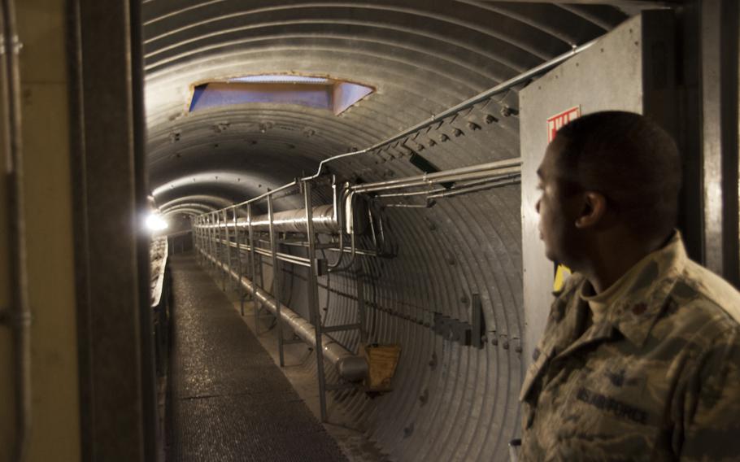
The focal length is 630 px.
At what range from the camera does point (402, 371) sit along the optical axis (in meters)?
7.81

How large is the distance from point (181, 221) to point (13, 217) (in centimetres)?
4513

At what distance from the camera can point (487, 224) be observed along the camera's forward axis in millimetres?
5363

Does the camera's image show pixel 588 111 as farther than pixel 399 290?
No

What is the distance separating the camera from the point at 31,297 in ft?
5.13

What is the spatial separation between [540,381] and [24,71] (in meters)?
1.69

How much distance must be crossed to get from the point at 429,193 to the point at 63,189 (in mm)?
4558

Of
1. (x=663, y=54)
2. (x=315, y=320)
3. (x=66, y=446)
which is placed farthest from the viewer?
(x=315, y=320)

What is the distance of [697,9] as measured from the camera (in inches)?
97.3

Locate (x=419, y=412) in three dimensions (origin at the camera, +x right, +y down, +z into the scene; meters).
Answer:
(0.55, 2.02, 7.02)

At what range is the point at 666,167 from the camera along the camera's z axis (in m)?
1.74

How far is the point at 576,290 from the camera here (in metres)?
2.08

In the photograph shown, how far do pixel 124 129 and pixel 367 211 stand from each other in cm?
630

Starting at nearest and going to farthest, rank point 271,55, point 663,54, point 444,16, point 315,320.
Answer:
point 663,54, point 444,16, point 271,55, point 315,320

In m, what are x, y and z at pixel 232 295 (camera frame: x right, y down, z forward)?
(-4.09, 1.93, 18.89)

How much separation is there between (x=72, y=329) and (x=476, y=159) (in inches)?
160

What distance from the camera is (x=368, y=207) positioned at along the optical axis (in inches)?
311

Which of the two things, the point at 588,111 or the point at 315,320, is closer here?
the point at 588,111

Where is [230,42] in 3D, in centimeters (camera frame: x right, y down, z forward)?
(-97, -131, 440)

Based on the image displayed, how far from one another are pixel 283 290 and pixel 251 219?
2.37 metres

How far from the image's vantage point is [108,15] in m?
1.63

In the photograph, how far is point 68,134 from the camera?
5.17 ft
